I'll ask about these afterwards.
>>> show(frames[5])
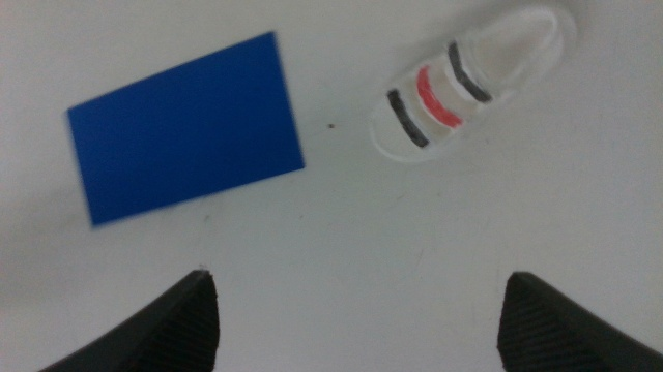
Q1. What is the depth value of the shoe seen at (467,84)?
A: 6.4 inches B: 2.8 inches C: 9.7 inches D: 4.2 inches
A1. C: 9.7 inches

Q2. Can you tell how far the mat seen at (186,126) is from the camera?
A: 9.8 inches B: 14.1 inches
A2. B: 14.1 inches

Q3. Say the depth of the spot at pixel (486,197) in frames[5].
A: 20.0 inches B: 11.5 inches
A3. B: 11.5 inches

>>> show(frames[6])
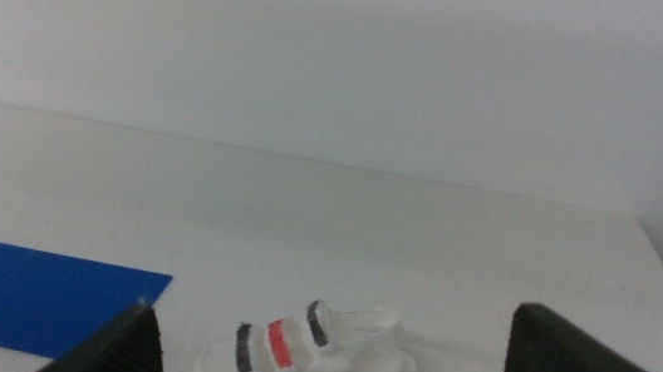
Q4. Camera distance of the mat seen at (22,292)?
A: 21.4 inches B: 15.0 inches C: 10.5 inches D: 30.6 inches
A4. B: 15.0 inches

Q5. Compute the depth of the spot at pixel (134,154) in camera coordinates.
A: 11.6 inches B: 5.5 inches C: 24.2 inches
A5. C: 24.2 inches

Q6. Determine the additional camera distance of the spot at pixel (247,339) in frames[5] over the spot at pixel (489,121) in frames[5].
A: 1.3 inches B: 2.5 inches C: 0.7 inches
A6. B: 2.5 inches

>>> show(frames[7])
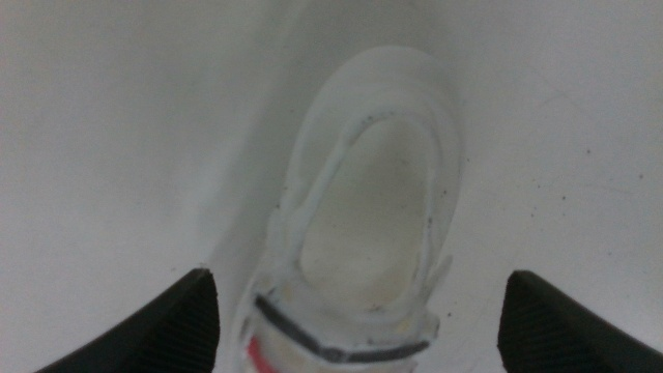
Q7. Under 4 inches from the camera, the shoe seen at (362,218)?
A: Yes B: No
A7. B: No

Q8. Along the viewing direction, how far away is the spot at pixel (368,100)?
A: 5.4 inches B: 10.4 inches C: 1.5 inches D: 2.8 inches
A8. A: 5.4 inches

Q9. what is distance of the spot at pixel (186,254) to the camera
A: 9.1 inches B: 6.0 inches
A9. B: 6.0 inches

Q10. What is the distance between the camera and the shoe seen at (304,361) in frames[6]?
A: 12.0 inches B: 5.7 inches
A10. A: 12.0 inches

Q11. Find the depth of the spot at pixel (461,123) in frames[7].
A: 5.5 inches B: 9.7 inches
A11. A: 5.5 inches

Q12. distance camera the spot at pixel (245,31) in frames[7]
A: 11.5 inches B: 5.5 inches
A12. B: 5.5 inches

